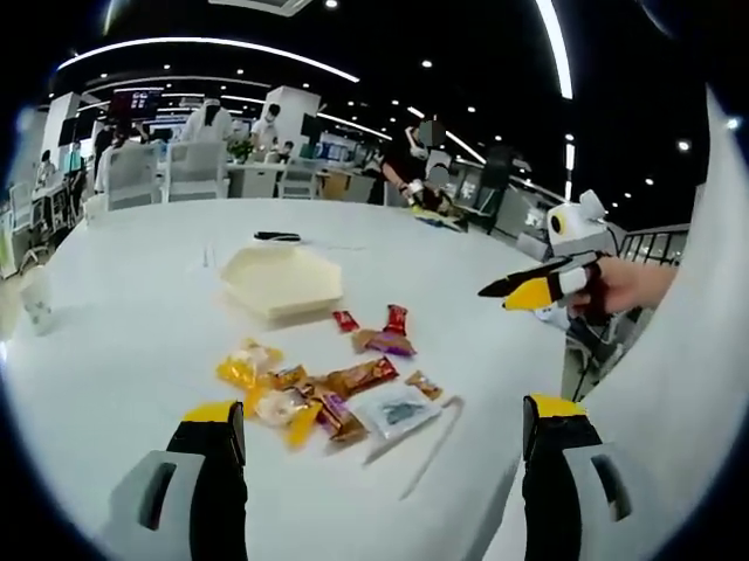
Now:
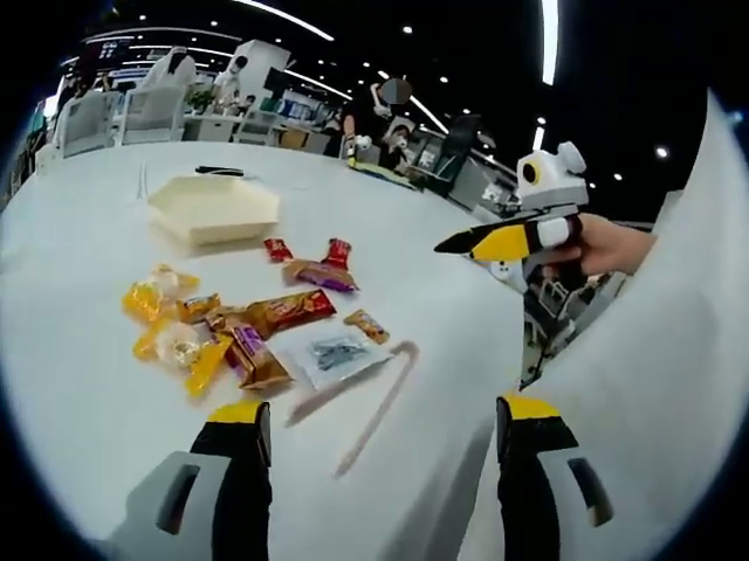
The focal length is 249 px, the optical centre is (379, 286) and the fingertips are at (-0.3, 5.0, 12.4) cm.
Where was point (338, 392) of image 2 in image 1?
[403, 440]
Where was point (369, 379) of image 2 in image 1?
[426, 428]
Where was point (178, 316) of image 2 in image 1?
[271, 384]
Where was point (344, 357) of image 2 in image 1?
[407, 413]
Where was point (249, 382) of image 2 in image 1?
[337, 435]
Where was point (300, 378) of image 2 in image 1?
[373, 430]
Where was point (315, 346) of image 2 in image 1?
[384, 405]
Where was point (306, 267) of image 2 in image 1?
[372, 338]
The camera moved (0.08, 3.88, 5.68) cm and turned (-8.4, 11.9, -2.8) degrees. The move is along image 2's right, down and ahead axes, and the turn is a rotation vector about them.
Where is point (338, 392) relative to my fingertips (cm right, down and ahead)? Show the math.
Match in image 1: (403, 440)
Lens distortion: too large to triangulate
Depth ≈ 17.3 cm
Right of the camera ≈ -3.0 cm
Down from the camera ≈ 8.0 cm
Offset = (right, down, depth) − fingertips = (-3.0, 8.0, 17.3) − (-0.3, 5.0, 12.4) = (-2.7, 3.0, 4.9) cm
Between the fingers? no
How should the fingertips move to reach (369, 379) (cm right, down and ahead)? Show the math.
Match in image 1: (426, 428)
Lens distortion: too large to triangulate
Depth ≈ 19.6 cm
Right of the camera ≈ -0.8 cm
Down from the camera ≈ 7.7 cm
Offset = (right, down, depth) − fingertips = (-0.8, 7.7, 19.6) − (-0.3, 5.0, 12.4) = (-0.5, 2.7, 7.2) cm
Between the fingers? no
